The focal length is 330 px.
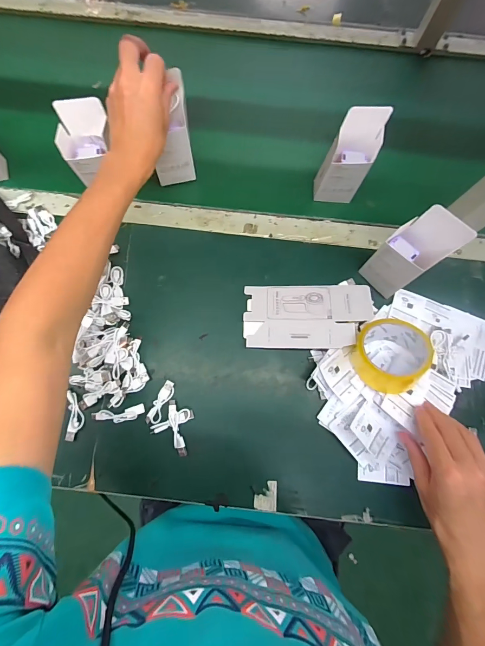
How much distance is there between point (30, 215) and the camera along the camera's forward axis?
1.677 feet

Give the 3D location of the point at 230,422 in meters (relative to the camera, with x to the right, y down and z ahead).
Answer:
(-0.018, 0.142, 0.479)

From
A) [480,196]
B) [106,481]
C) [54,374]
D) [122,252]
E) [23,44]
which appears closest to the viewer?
[54,374]

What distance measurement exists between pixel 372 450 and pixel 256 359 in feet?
0.638

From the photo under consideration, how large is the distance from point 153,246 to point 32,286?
234 mm

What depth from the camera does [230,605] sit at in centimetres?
26.7

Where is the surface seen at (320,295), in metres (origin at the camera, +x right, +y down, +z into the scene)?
(0.117, -0.043, 0.492)

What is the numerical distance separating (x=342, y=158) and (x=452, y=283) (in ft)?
0.877

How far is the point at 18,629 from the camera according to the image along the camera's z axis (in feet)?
0.645

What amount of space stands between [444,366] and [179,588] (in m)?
0.426

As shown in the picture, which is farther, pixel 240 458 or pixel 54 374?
pixel 240 458

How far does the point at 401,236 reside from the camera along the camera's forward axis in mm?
430

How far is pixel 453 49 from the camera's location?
611mm

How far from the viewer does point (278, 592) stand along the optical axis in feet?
1.041

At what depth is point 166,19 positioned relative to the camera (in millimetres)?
612

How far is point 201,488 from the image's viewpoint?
1.491 ft

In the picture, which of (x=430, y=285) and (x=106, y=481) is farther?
(x=430, y=285)

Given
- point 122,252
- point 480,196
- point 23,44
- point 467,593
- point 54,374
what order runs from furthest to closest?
point 23,44, point 122,252, point 480,196, point 467,593, point 54,374

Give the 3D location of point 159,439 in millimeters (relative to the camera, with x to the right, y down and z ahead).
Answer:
(-116, 161, 458)

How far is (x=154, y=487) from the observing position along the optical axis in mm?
452

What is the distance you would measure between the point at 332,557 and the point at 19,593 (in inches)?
19.75

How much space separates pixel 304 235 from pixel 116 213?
0.986ft

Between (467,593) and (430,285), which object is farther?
(430,285)
